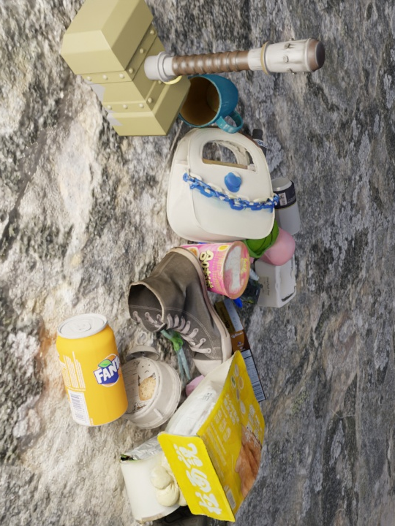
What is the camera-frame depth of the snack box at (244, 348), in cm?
128.3
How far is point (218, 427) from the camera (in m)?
1.012
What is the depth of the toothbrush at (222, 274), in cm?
124.3
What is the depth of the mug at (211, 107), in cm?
112.2
